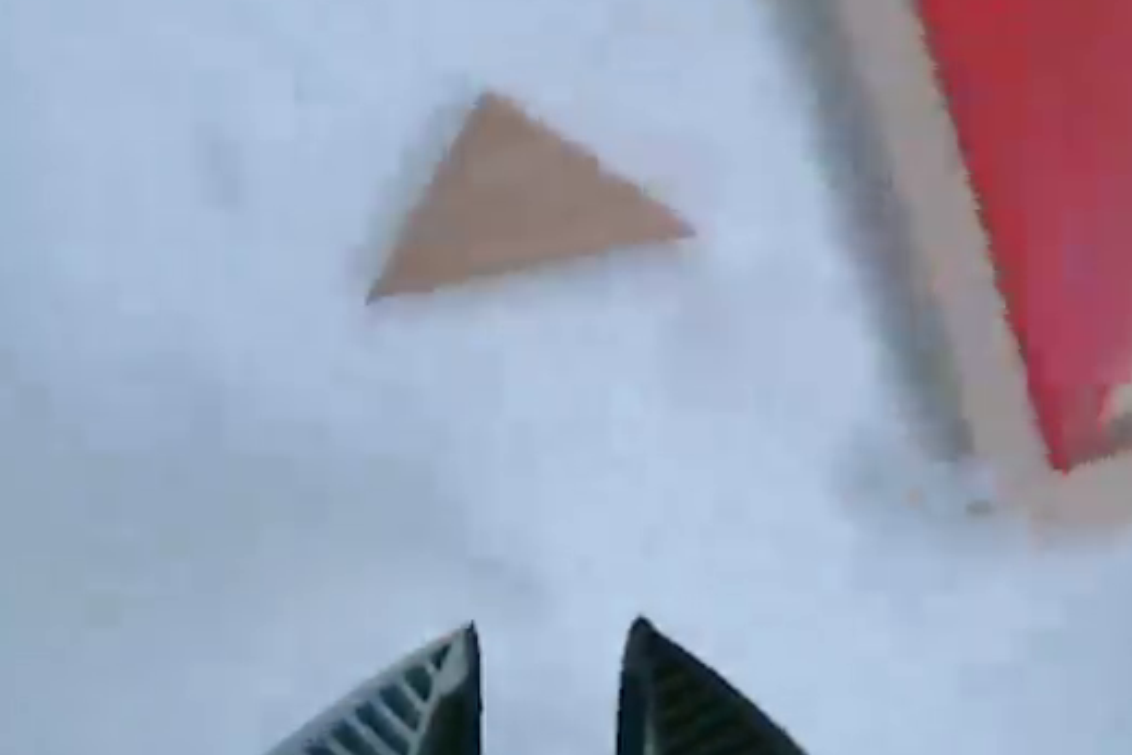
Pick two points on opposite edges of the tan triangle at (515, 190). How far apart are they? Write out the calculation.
True span ≈ 2.4 cm
Edge pixels: (496, 94), (532, 270)
Apparent span = sqrt((532 - 496)^2 + (270 - 94)^2) = 180 px
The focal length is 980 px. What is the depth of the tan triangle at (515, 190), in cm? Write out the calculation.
Depth = focal length * true span / apparent span = 980 * 2.4 / 180 = 13.1 cm
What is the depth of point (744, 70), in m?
0.139
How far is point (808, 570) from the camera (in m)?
0.160
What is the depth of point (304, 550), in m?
0.165
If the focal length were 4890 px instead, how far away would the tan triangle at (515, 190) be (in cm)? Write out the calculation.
Depth = focal length * true span / apparent span = 4890 * 2.4 / 180 = 65.2 cm
